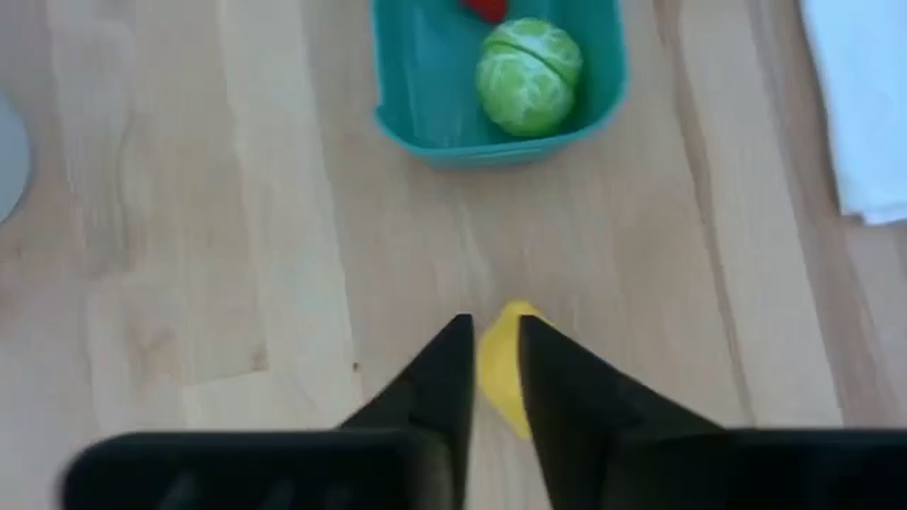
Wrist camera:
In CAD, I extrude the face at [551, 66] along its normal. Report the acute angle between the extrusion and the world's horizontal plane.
74 deg
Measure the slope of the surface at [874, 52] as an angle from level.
1 deg
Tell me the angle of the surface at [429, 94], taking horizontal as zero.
2 deg
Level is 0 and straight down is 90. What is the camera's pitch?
85 deg
